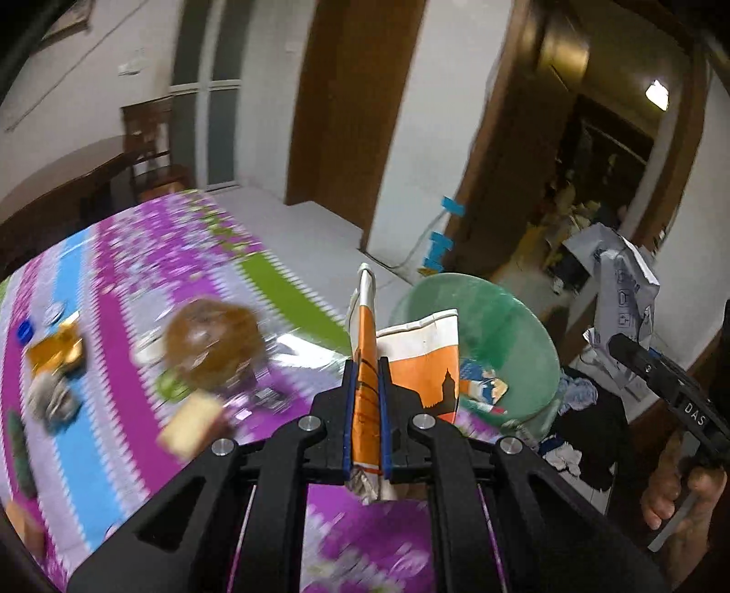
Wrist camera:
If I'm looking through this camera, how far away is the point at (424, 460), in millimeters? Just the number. 64
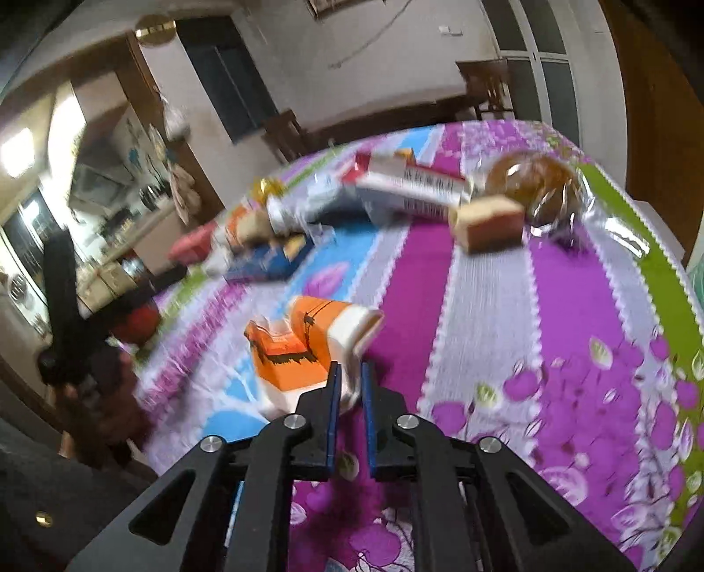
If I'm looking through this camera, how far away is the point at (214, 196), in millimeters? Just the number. 1500
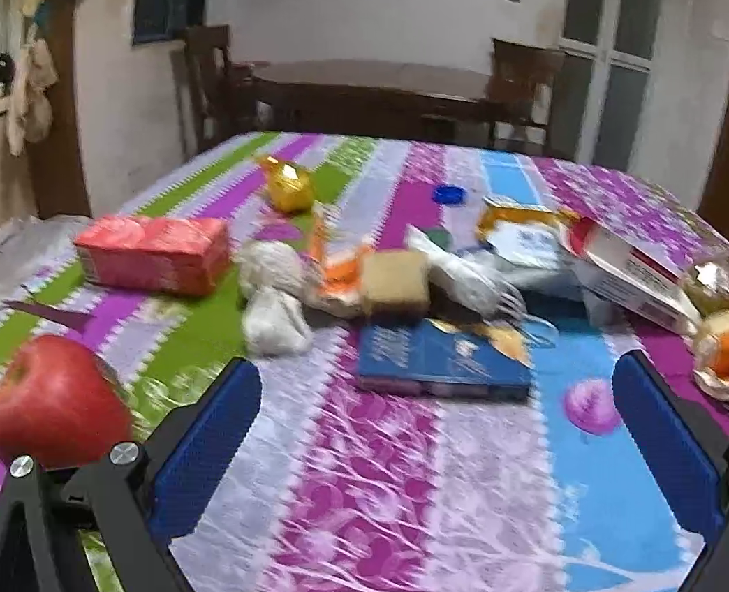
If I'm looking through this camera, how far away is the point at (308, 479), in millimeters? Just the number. 192
